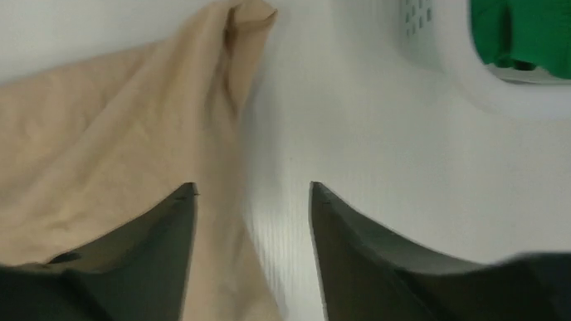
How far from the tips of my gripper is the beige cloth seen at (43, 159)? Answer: Right now, the beige cloth is 15.4 centimeters from the gripper tips.
